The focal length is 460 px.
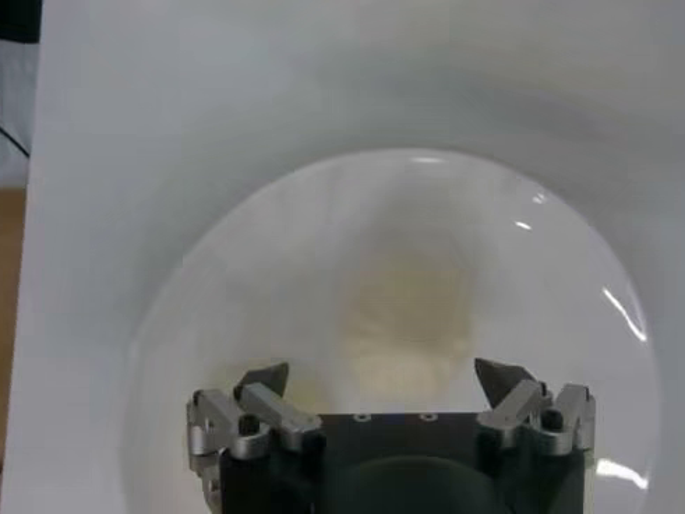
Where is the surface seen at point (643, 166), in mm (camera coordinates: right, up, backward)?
(192, 57, -283)

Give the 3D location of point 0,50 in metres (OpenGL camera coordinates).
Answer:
(-0.501, 0.302, -0.698)

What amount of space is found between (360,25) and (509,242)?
0.151 meters

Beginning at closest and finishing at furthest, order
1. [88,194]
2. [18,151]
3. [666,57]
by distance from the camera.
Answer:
[88,194]
[666,57]
[18,151]

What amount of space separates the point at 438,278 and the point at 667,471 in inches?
8.42

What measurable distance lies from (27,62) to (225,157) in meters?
0.640

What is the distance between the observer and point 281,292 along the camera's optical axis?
26.0 cm

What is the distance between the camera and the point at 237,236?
245 mm

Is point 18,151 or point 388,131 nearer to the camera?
point 388,131

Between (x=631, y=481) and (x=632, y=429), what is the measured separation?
3.6 cm

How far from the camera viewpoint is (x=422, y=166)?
0.813 feet

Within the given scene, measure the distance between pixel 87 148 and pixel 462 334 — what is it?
0.235 m

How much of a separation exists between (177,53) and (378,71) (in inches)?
4.36

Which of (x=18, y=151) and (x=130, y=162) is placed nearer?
(x=130, y=162)

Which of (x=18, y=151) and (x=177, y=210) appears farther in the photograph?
(x=18, y=151)

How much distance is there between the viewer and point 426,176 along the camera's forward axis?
0.250 metres

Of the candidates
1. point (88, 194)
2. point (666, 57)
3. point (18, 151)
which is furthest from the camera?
point (18, 151)

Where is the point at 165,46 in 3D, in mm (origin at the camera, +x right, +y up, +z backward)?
(-95, 113, -253)

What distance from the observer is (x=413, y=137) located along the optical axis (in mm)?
269

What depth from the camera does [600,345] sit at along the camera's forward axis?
0.907 feet

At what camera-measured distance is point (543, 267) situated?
269 mm

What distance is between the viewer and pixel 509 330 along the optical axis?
27.5 cm

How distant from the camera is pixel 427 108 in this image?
0.881ft
